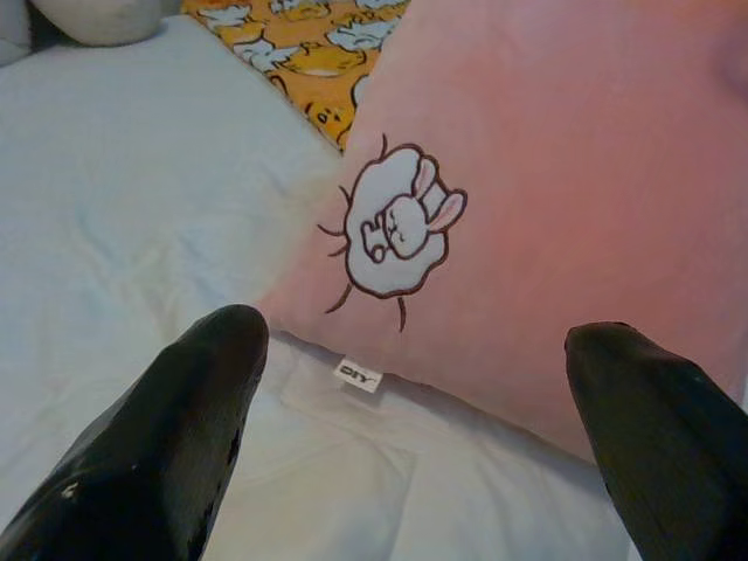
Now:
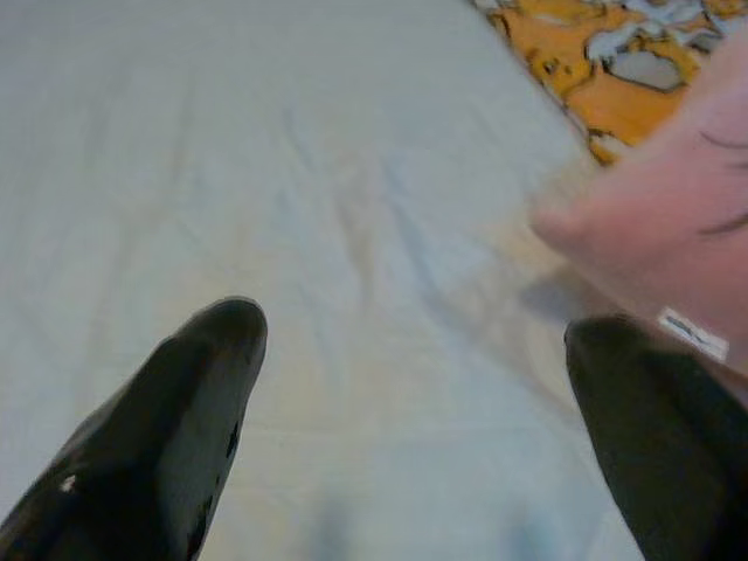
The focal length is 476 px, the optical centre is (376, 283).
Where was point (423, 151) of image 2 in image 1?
[221, 217]
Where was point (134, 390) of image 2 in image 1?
on the gripper
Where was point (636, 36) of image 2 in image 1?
hidden
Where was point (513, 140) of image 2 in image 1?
[300, 189]
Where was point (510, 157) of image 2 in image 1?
[299, 205]
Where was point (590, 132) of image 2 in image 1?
hidden
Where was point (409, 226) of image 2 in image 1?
[214, 291]
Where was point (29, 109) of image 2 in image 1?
out of view
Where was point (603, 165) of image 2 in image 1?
hidden
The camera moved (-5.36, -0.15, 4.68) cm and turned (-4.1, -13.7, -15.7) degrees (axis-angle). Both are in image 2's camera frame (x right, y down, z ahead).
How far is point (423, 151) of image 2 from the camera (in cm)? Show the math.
Match in image 1: (221, 217)
Lens distortion: small
With the camera's turn undone = (221, 217) rotated by (4.1, 13.7, 15.7) degrees = (364, 162)
Disparity in x = 364 - 423 = -59 px
Pixels from centre = 364 - 376 = -12 px
Depth = (focal length * move right - pixels from centre * move ahead) / disparity = (476 * (-5.36) - (-12) * 4.68) / (-59) = (-2551.36 - (-56.16)) / (-59) = -2495.2 / (-59) = 42.3 cm
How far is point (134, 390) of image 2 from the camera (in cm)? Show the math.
Match in image 1: it moves with the camera, so can't triangulate
Depth by eye ~ 6.6 cm
